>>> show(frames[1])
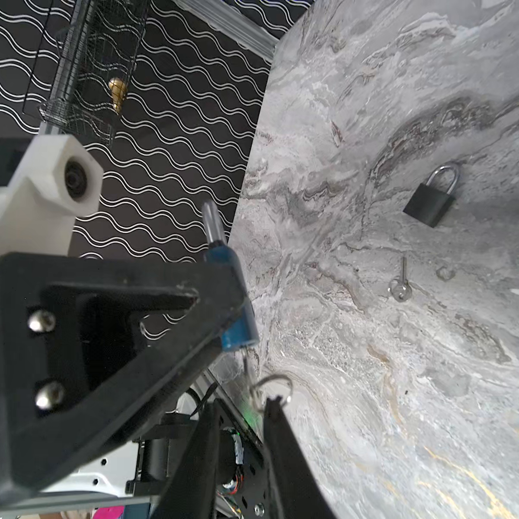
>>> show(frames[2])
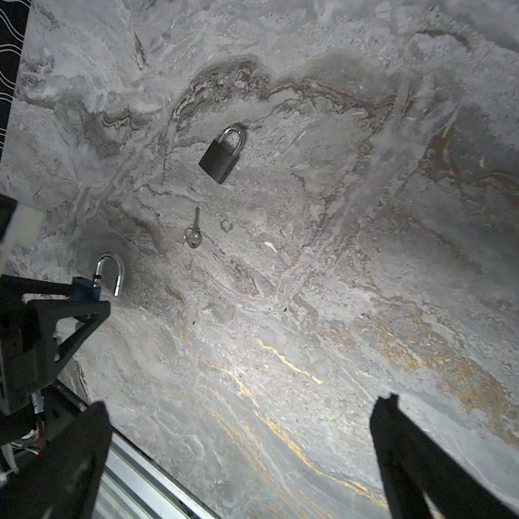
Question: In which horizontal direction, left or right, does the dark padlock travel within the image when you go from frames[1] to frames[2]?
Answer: Left.

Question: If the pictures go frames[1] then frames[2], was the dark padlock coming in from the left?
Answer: No.

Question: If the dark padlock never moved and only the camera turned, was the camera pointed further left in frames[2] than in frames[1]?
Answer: No.

